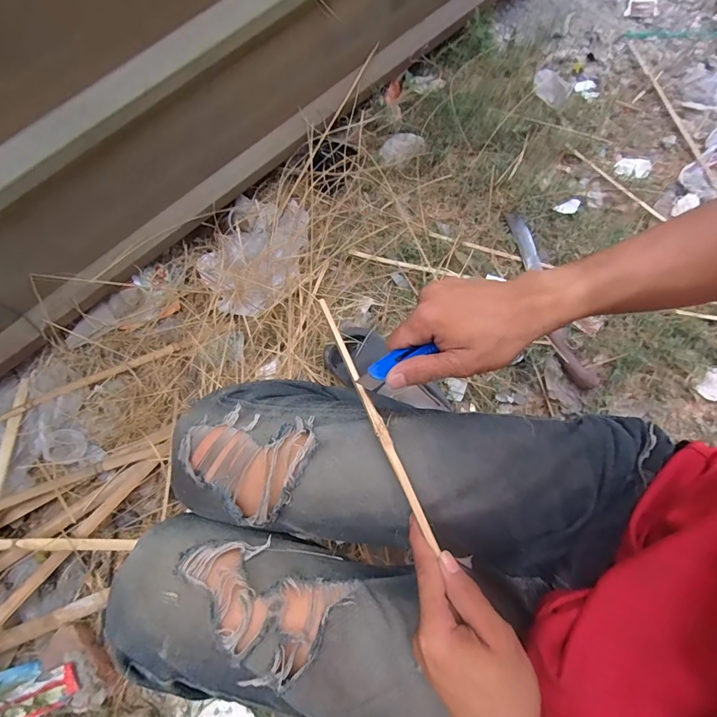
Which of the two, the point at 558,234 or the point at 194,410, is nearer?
the point at 194,410

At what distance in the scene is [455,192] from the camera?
91.4 centimetres

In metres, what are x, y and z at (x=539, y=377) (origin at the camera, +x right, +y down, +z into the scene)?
(0.349, 0.037, 0.789)

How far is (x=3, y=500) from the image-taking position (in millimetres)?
739

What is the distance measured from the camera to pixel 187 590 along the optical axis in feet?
1.015

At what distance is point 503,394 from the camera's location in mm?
799

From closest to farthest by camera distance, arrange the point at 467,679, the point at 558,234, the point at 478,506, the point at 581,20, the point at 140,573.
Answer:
1. the point at 467,679
2. the point at 140,573
3. the point at 478,506
4. the point at 558,234
5. the point at 581,20

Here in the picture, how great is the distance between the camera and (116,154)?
774 millimetres

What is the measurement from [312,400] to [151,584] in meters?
0.189

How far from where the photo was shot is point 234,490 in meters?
0.334

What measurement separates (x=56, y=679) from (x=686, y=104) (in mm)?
1690

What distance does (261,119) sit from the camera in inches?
35.33

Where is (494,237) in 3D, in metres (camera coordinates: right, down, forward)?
(0.293, -0.261, 0.886)

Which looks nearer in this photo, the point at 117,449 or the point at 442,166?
the point at 117,449

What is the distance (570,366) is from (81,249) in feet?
3.173

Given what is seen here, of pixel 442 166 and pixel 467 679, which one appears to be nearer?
pixel 467 679

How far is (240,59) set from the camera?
79.9cm

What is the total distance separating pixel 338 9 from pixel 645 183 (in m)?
0.736

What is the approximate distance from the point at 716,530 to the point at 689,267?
19.7 cm

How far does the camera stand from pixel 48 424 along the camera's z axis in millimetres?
807

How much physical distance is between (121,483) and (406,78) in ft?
3.601

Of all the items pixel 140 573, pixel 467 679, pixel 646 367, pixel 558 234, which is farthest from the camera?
pixel 558 234

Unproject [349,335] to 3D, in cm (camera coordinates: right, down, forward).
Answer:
(-1.7, -4.5, 79.0)
